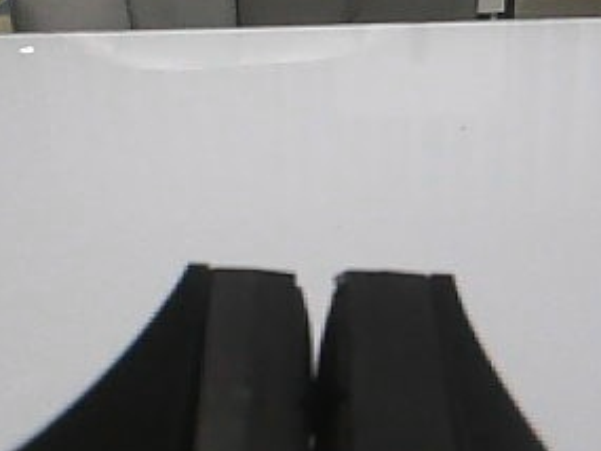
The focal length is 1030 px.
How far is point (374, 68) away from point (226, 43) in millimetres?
139

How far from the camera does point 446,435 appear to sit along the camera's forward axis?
3.43 inches

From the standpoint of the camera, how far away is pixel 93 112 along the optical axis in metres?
0.71

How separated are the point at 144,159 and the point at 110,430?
0.57 metres

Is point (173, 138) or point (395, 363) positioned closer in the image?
point (395, 363)

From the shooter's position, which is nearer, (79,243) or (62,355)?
(62,355)

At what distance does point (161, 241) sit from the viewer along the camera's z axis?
546 mm

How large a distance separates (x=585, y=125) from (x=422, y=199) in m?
0.16

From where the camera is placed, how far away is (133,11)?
3.610 feet

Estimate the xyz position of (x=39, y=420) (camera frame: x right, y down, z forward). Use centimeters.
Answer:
(-10.2, 7.5, 41.8)

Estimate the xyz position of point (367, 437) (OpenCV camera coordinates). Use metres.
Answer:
(0.005, 0.017, 0.086)

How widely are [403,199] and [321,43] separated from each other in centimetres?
29.8

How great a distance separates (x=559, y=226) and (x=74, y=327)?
9.97 inches

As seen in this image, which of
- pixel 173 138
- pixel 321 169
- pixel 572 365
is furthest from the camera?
pixel 173 138

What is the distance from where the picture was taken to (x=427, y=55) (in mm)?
811

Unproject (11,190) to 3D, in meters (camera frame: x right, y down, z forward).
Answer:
(-0.167, -0.021, 0.605)

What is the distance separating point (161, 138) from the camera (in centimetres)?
67.1

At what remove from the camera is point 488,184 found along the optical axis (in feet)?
1.96

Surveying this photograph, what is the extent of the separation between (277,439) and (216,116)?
62.4 cm

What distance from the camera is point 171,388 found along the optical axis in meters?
0.09

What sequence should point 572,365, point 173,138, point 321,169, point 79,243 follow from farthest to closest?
point 173,138 → point 321,169 → point 79,243 → point 572,365

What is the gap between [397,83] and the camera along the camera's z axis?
2.472ft

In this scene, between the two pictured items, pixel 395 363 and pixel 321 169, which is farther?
pixel 321 169
